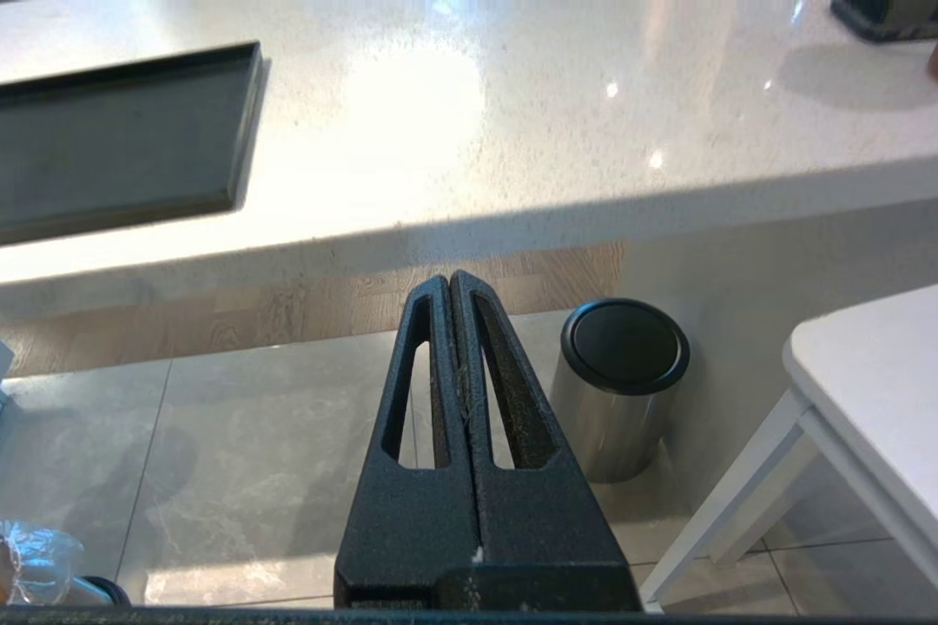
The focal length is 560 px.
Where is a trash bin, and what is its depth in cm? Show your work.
Position in the image: (624, 344)
Edges: (557, 370), (668, 410)
Size in pixels = sqrt((668 - 557)^2 + (410 - 370)^2) = 118 px
Real size: about 18.5 cm
Distance from the camera = focal length * real size / size in pixels = 560 * 18.5 / 118 = 87.8 cm
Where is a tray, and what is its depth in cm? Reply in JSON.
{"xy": [100, 148], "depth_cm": 45.3}
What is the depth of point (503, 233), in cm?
36.1
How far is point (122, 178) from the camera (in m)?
0.419
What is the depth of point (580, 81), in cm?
44.4
